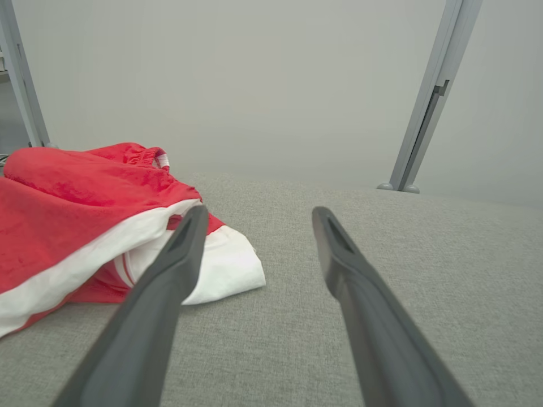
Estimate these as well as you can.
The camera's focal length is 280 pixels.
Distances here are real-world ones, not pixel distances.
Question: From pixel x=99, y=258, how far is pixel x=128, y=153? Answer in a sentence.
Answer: A straight line from pixel x=99, y=258 to pixel x=128, y=153 would be 9 in long.

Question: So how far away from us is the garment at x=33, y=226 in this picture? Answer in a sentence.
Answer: The range from the camera to the garment at x=33, y=226 is 8 in.

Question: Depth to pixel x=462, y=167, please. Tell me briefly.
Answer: The camera sees pixel x=462, y=167 at a depth of 26 in.

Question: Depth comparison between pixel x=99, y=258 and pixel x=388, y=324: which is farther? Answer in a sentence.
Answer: Checking pixel x=99, y=258 against pixel x=388, y=324, the farther from the camera turns out to be pixel x=99, y=258.

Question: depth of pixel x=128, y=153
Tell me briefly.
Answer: The z-distance from the camera to pixel x=128, y=153 is 14 in.

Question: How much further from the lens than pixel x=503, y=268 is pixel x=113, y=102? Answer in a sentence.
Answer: Pixel x=113, y=102 is farther from the camera than pixel x=503, y=268 by 16 in.

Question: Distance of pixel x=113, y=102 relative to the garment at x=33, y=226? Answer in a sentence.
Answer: The vector from the garment at x=33, y=226 to pixel x=113, y=102 has a length of 24 in.

